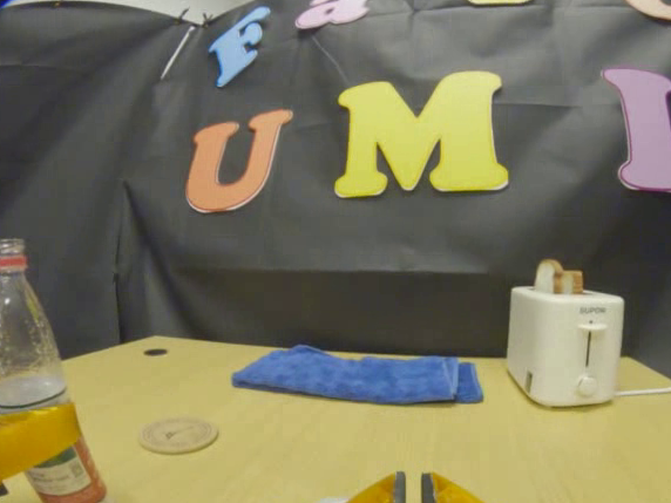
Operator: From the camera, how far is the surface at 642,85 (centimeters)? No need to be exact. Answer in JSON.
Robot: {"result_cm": 48}
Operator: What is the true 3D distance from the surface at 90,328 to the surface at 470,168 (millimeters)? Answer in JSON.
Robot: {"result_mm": 948}
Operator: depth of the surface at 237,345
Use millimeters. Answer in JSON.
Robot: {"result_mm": 797}
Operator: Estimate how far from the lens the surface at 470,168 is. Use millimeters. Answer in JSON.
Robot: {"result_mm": 655}
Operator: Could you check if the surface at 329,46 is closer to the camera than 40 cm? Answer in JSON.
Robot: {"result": false}
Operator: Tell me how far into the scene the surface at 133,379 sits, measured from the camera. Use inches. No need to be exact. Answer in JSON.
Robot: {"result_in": 21}
